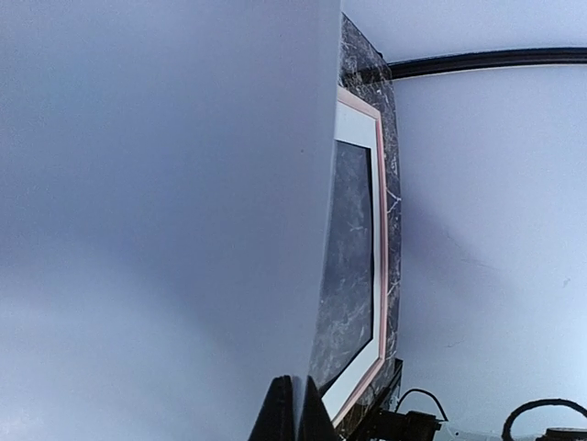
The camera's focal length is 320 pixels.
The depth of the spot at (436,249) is 664 mm.
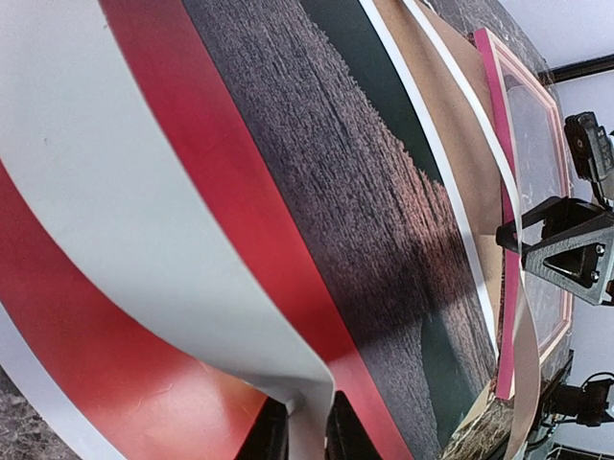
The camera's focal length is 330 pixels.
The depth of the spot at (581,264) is 188 mm.
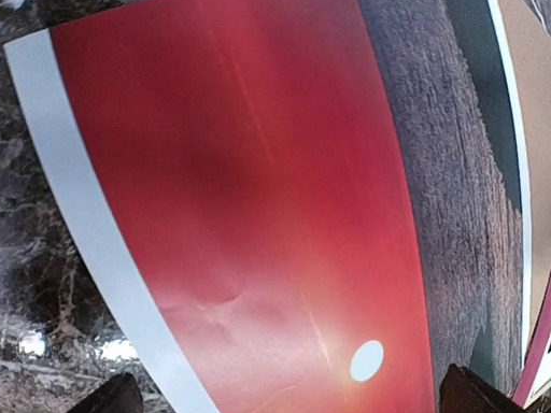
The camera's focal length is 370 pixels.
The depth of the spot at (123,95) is 117 mm.
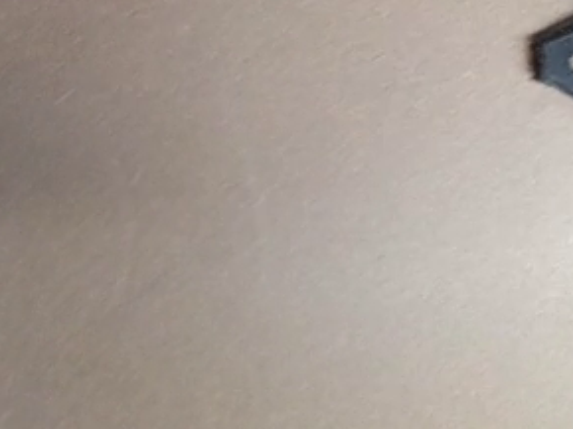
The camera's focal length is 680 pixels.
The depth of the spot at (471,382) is 291 mm.
